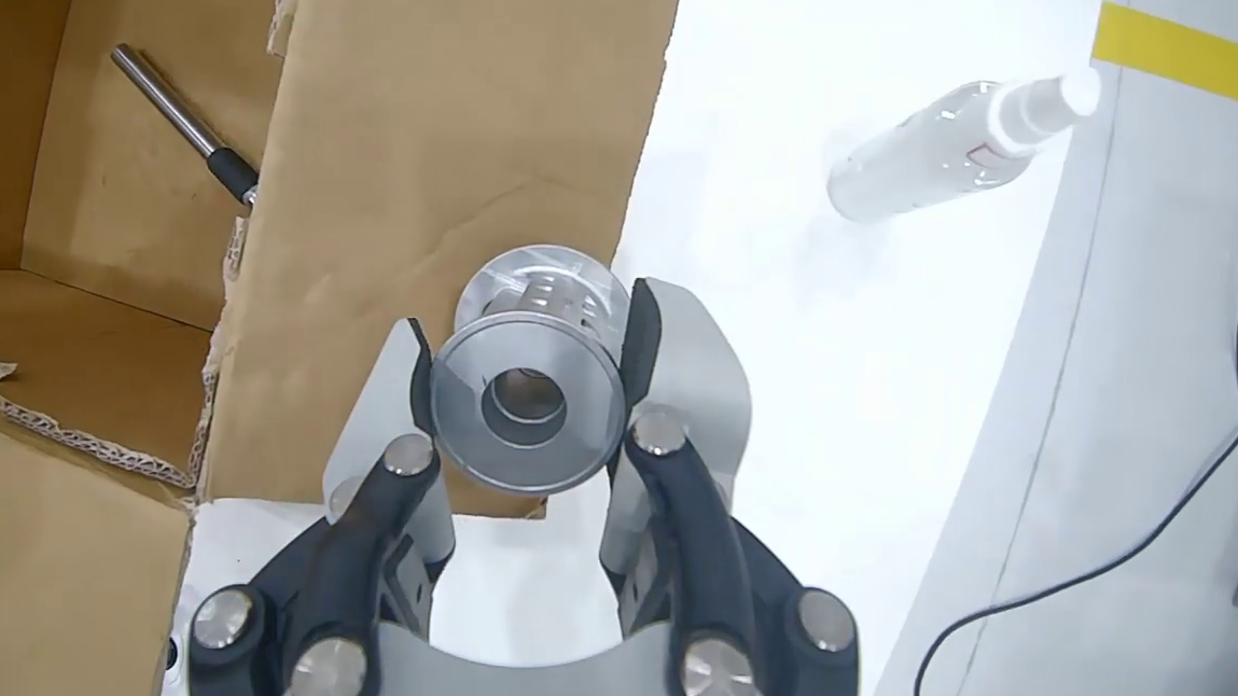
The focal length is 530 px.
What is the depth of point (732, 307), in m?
0.285
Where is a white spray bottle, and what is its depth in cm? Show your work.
Pixel: (951, 152)
Opposite edges: (943, 96), (989, 190)
Size in pixels = sqrt((989 - 943)**2 + (190 - 96)**2) = 105 px
Physical size ~ 3.7 cm
Distance from the camera = focal length * physical size / size in pixels = 530 * 3.7 / 105 = 18.7 cm
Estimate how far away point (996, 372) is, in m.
0.267
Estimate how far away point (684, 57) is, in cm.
28.5
